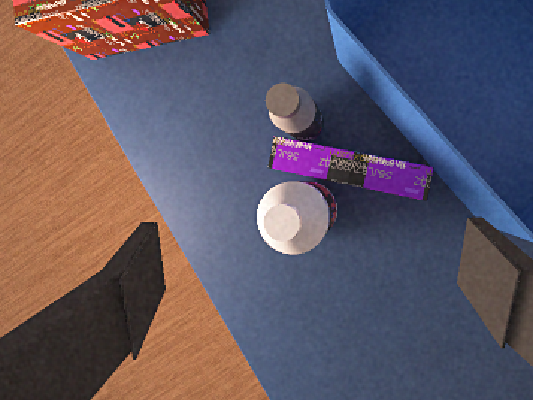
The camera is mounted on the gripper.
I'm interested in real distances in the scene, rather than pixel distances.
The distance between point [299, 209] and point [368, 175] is 0.10 meters.
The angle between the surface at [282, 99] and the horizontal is 0 deg.
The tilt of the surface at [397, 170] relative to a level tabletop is 0 deg.
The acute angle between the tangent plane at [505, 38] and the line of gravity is 90 deg.
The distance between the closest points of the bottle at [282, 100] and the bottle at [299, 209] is 0.05 meters.
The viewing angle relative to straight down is 14 deg.
